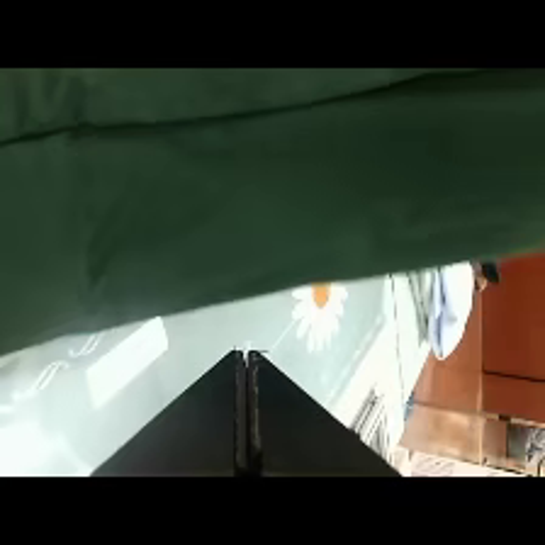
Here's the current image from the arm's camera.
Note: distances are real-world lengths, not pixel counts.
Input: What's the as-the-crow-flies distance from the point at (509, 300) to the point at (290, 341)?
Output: About 85.2cm apart.
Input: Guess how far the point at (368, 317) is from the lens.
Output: Approximately 64.0cm.
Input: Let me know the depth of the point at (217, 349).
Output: Approximately 40.2cm.
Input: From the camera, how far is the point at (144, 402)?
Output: I'd say 34.2cm.
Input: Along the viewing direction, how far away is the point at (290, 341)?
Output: Roughly 49.2cm.
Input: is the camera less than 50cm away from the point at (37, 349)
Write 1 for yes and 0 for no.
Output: 1
